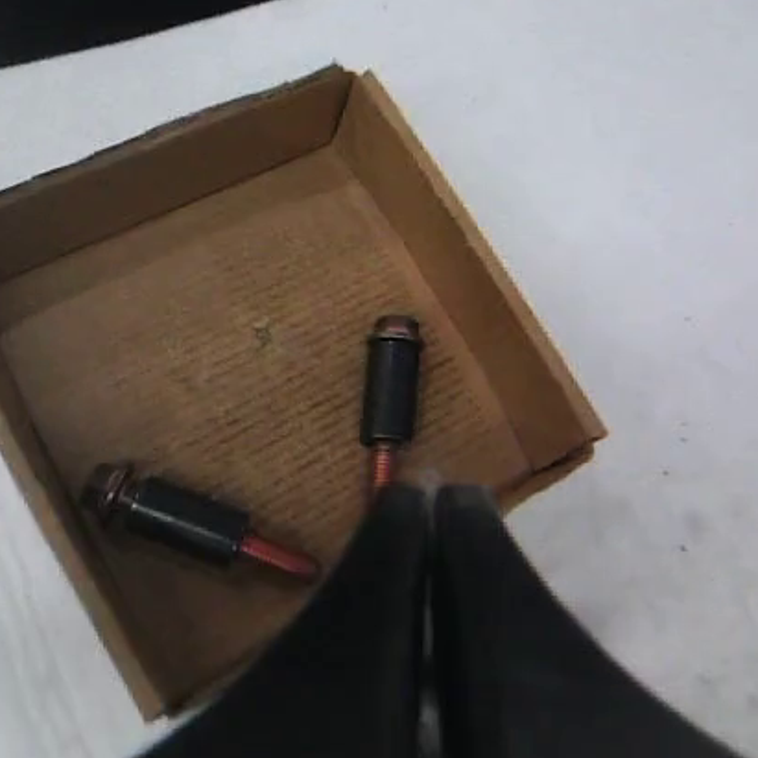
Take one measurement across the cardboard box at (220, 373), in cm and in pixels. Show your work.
Actual size ≈ 15.3 cm
Opposite edges: (19, 484), (478, 232)
Size in pixels = √((478 - 19)² + (484 - 232)²) = 524 px
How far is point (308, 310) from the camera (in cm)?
31.7
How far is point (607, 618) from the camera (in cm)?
30.2
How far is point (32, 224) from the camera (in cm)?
28.4
